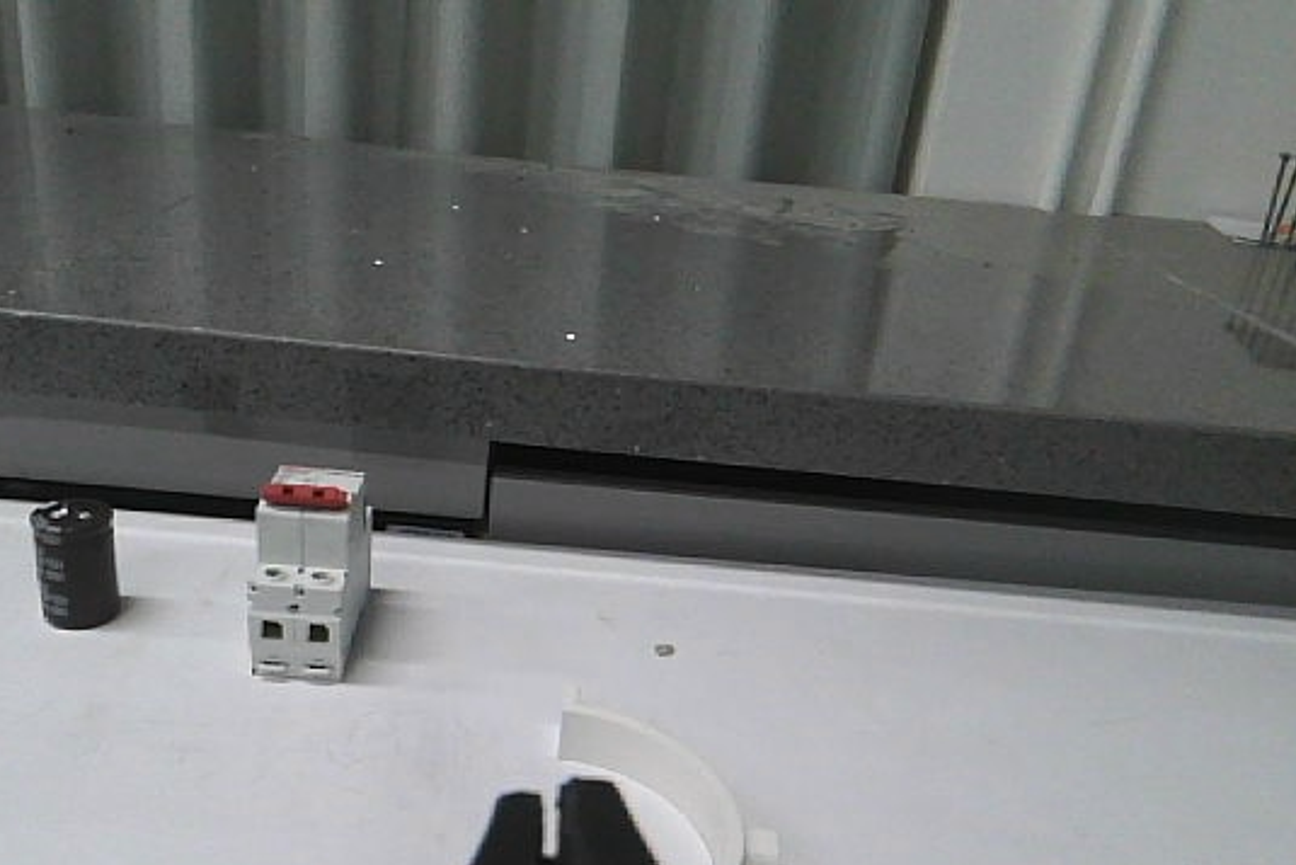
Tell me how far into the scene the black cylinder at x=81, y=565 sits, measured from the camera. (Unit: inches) Approx. 18.6 in.
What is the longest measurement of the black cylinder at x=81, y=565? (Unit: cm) Approx. 5.4 cm.
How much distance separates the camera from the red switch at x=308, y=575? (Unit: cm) Approx. 45.7 cm.
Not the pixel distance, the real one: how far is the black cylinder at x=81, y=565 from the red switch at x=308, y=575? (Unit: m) Approx. 0.093 m.
